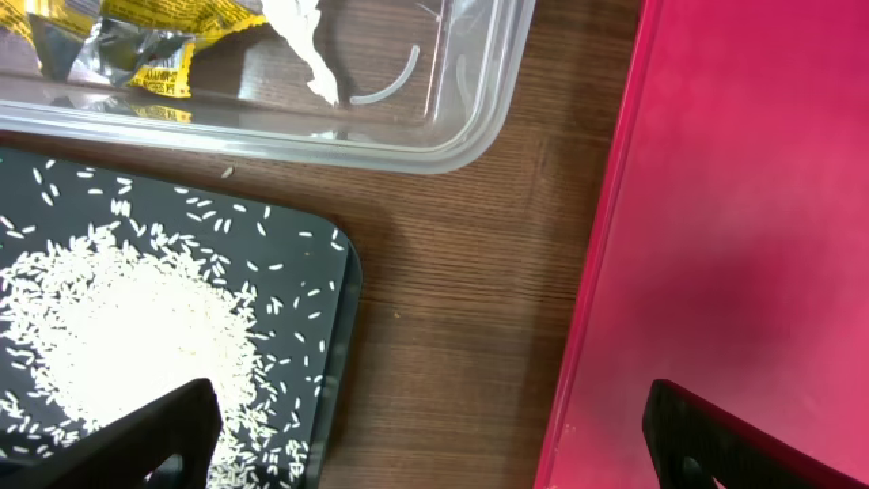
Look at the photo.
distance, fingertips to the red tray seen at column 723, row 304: 8.5 inches
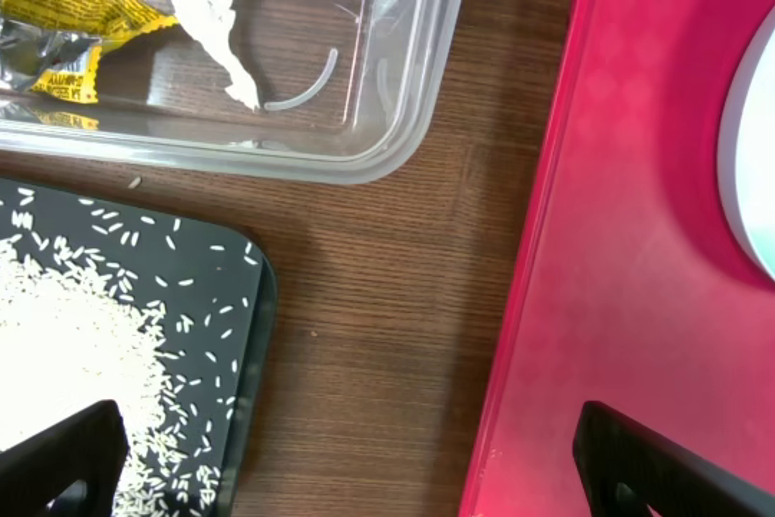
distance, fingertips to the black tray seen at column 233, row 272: 5.2 inches
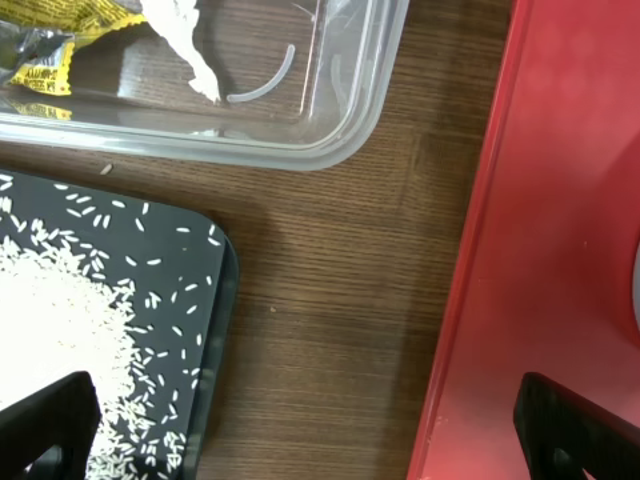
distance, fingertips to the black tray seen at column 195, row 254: 5.3 inches
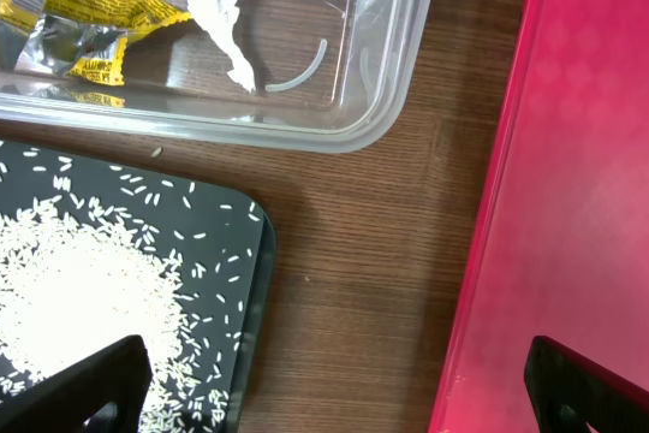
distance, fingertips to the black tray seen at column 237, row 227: 5.2 inches
